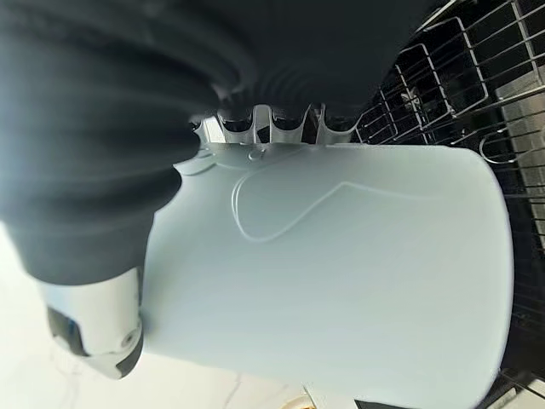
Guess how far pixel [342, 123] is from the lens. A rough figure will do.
10 centimetres
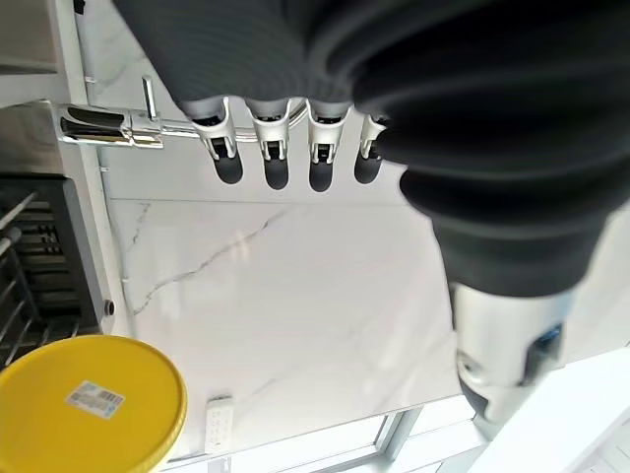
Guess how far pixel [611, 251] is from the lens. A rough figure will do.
112 centimetres
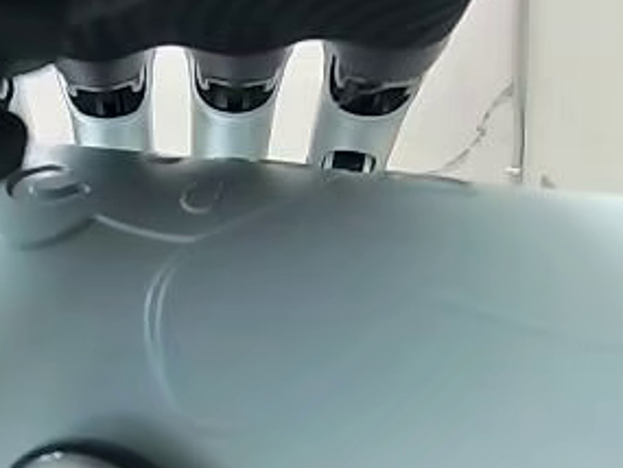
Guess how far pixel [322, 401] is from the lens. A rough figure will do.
9 centimetres
